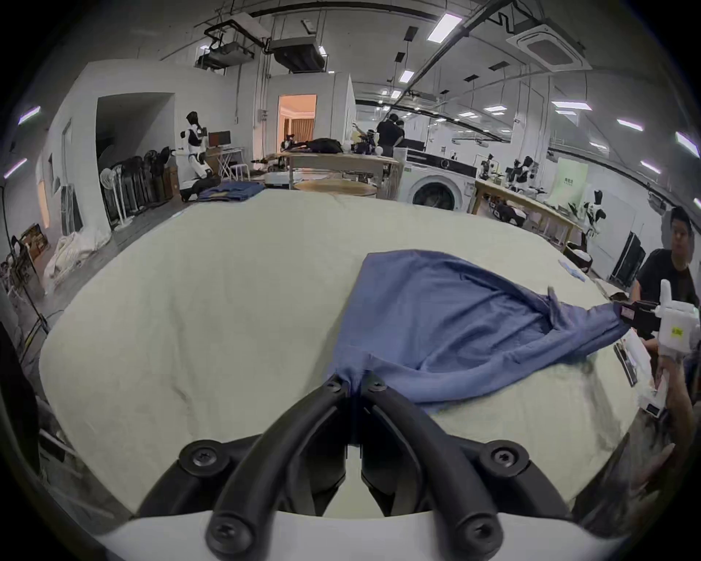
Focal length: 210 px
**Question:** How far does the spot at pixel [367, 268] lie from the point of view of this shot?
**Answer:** approximately 38.6 cm

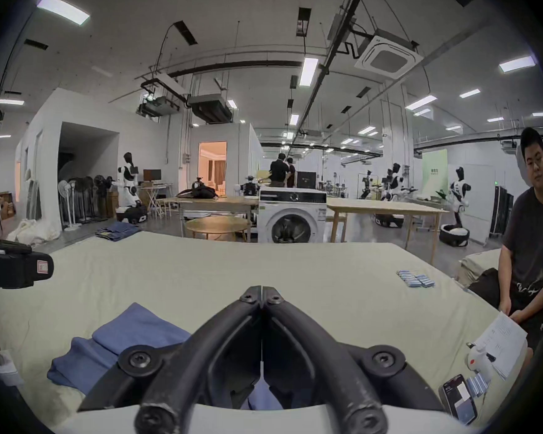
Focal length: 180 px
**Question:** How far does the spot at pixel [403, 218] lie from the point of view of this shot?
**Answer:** approximately 346.0 cm

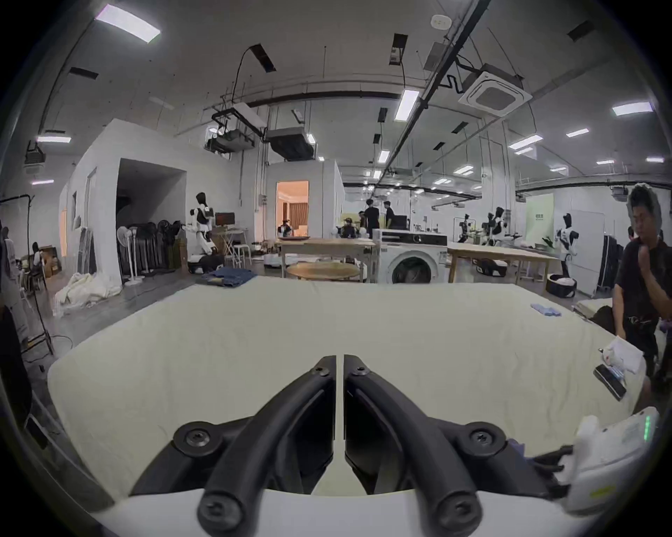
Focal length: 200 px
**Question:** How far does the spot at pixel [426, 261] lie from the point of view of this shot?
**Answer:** approximately 152.8 cm

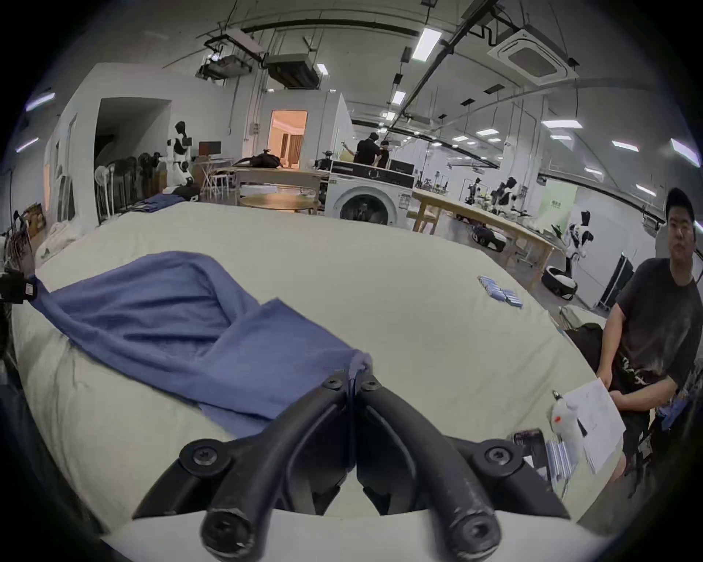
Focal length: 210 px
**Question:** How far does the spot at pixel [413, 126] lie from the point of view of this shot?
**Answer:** approximately 654.8 cm

